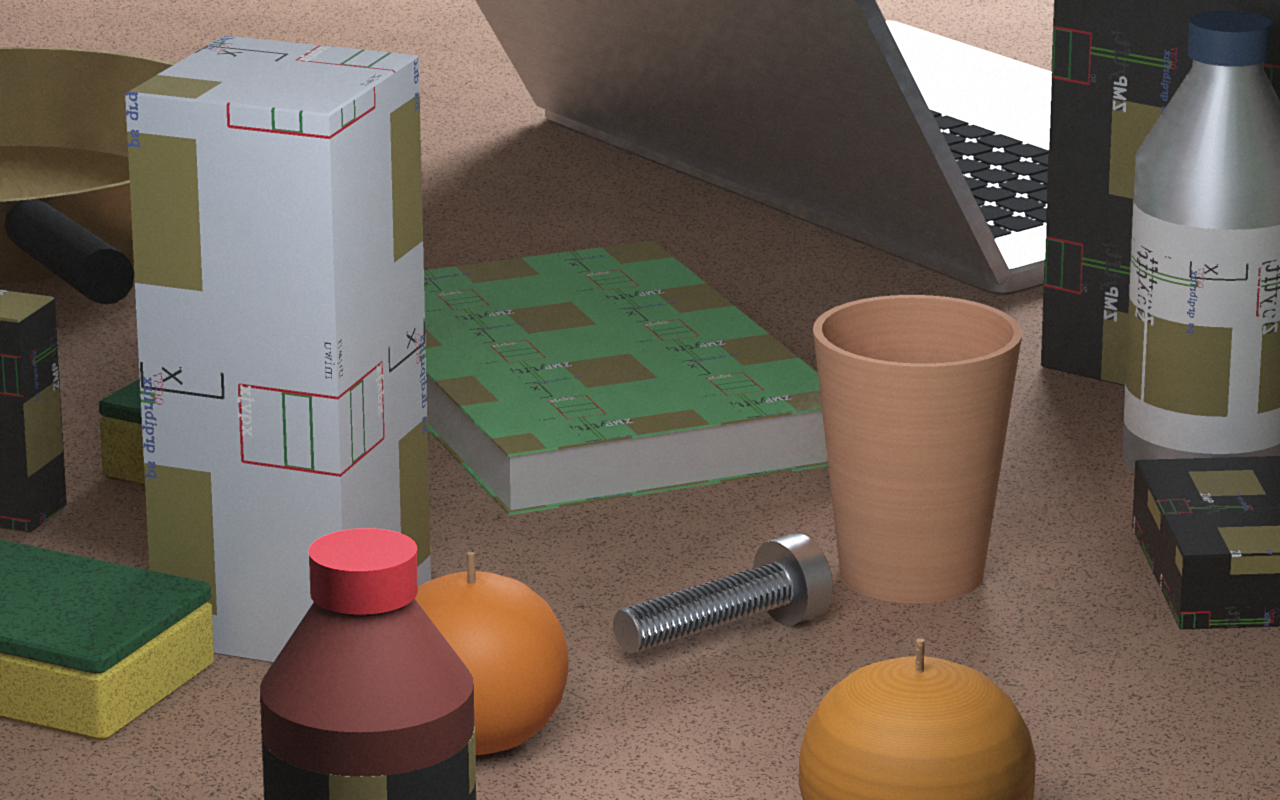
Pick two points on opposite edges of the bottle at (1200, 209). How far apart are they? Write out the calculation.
Physical span ≈ 16.6 cm
Edges: (1200, 13), (1200, 457)
Apparent span = 457 − 13 = 444 px
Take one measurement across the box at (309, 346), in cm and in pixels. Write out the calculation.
Physical span ≈ 10.1 cm
Edges: (138, 351), (424, 344)
Apparent span = √((424 − 138)² + (351 − 344)²) = 286 px
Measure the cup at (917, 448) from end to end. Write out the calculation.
Physical span ≈ 11.1 cm
Edges: (917, 295), (917, 602)
Apparent span = 602 − 295 = 307 px
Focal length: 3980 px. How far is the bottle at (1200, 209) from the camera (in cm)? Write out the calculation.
Depth = focal length × physical span ÷ apparent span = 3980 × 16.6 ÷ 444 = 148.8 cm
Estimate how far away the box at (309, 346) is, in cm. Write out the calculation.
Depth = focal length × physical span ÷ apparent span = 3980 × 10.1 ÷ 286 = 140.6 cm
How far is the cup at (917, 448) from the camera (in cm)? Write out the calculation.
Depth = focal length × physical span ÷ apparent span = 3980 × 11.1 ÷ 307 = 143.9 cm
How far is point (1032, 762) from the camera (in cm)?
119.6
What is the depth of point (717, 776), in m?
1.277
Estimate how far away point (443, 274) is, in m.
1.659
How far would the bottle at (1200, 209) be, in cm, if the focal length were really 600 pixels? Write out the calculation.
Depth = focal length × physical span ÷ apparent span = 600 × 16.6 ÷ 444 = 22.4 cm
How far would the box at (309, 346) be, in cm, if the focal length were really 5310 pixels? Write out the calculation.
Depth = focal length × physical span ÷ apparent span = 5310 × 10.1 ÷ 286 = 187.5 cm
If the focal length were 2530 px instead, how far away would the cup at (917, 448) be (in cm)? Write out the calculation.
Depth = focal length × physical span ÷ apparent span = 2530 × 11.1 ÷ 307 = 91.5 cm
